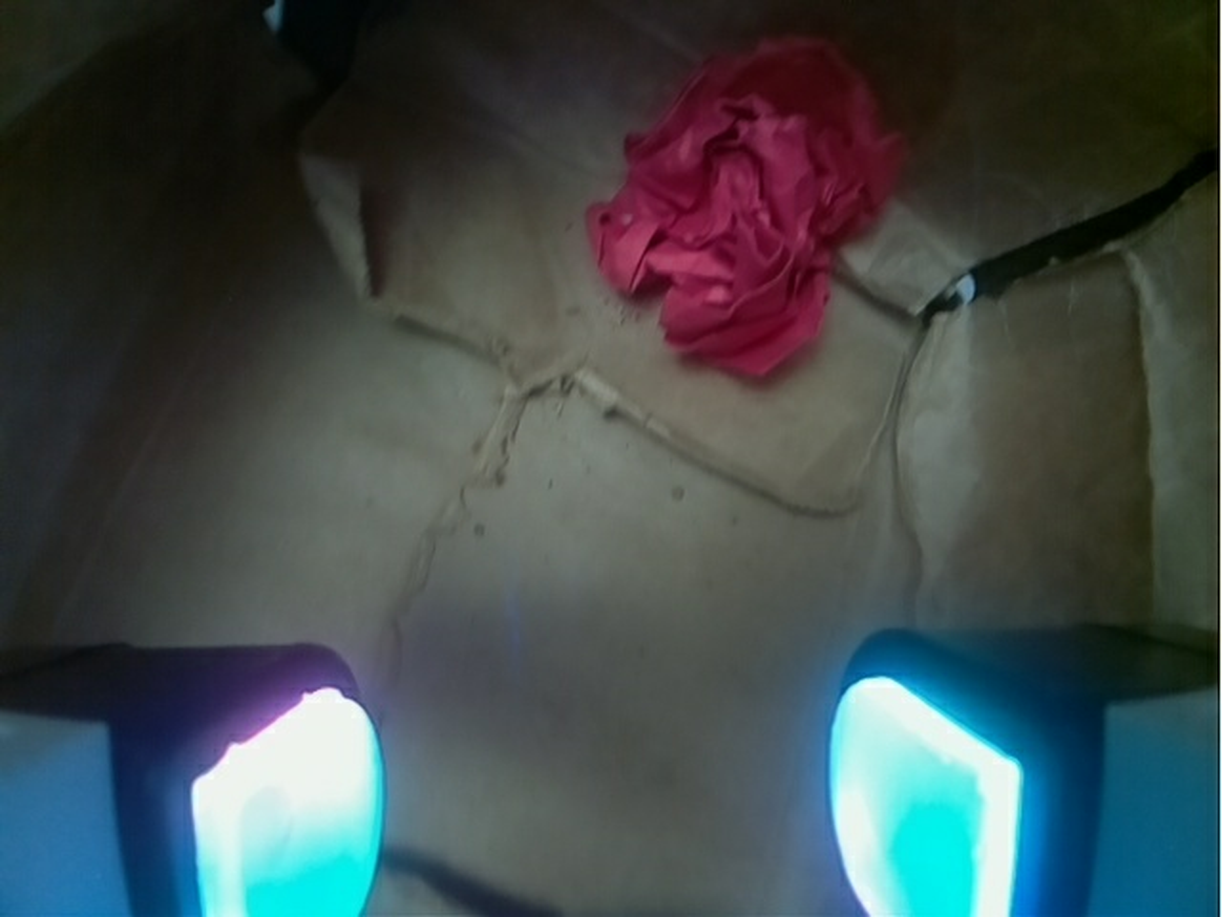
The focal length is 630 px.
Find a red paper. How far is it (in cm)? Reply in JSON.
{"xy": [751, 201], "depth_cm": 12.2}
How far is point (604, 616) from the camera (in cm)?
14.4
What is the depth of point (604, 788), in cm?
13.5
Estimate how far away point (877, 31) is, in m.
0.112
